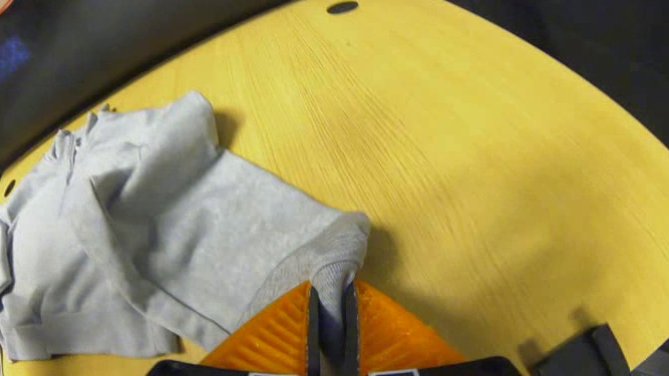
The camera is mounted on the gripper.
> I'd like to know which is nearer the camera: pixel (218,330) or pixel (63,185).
pixel (218,330)
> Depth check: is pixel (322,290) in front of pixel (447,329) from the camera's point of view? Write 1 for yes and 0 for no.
1
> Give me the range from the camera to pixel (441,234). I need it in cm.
22.0
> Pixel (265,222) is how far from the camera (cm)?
25.3
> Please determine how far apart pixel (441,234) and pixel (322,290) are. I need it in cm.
12.0
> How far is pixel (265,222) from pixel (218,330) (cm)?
10.8
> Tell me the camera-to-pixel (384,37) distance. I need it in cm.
37.6
